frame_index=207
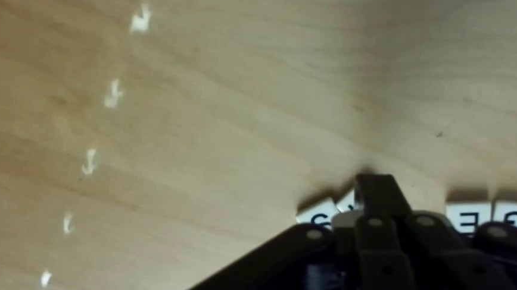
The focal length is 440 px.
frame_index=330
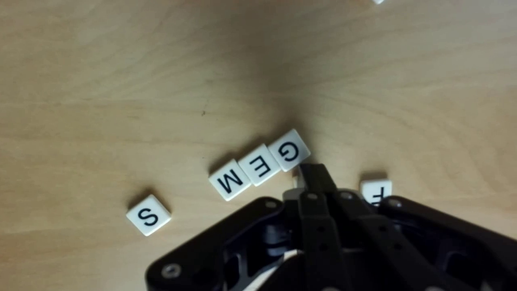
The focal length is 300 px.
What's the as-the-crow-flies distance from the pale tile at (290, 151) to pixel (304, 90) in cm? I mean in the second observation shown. 3.5
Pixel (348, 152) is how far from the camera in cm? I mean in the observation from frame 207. 18.7
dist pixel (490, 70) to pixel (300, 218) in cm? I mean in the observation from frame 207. 10.1
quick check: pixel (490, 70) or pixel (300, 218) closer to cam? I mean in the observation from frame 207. pixel (490, 70)
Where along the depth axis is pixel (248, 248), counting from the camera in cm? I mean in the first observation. 20.8
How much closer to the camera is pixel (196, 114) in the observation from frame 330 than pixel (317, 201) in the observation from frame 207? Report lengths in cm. 3.3
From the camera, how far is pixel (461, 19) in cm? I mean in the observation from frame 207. 16.4
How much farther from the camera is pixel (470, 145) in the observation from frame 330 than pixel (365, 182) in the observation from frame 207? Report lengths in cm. 2.9
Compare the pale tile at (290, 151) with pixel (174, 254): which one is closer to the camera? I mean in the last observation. pixel (174, 254)
